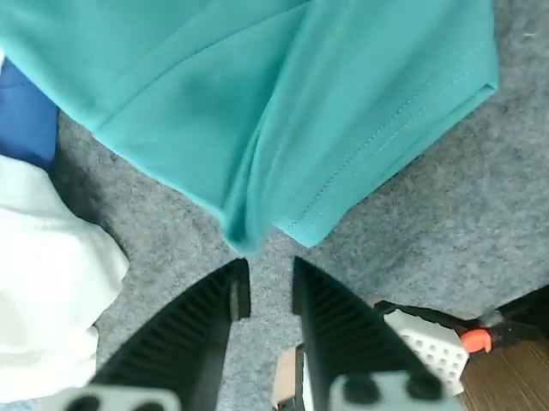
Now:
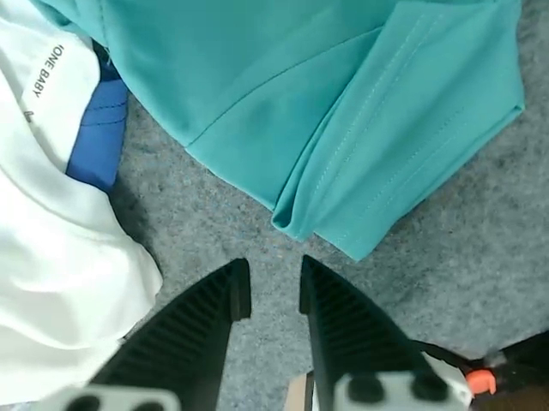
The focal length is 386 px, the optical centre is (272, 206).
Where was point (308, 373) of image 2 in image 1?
[297, 347]
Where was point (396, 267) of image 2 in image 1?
[387, 232]
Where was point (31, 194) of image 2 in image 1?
out of view
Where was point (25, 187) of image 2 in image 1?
out of view
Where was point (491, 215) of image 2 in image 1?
[492, 169]
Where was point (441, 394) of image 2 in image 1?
on the gripper
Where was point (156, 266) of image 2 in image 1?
[119, 248]
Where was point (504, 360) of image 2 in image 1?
[501, 319]
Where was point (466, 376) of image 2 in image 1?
[460, 336]
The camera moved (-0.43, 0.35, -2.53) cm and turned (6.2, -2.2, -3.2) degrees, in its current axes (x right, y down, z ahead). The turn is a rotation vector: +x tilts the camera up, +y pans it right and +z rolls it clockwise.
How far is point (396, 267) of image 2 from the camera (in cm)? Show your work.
Same point in image 1: (387, 232)
Lens distortion: small
Without the rotation = (387, 232) rotated by (-6.2, 2.2, 3.2) degrees = (402, 282)
Shift in y = 282 - 267 = 15 px
Pixels from centre = 282 - 206 = 76 px
Depth = (focal length * move down - pixels from centre * move ahead) / shift = (386 * 0.35 - 76 * (-2.53)) / 15 = (135.1 - (-192.28)) / 15 = 327.38 / 15 = 21.8 cm
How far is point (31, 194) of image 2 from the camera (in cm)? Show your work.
Same point in image 1: out of view, so can't triangulate
Depth by eye ~ 16.1 cm
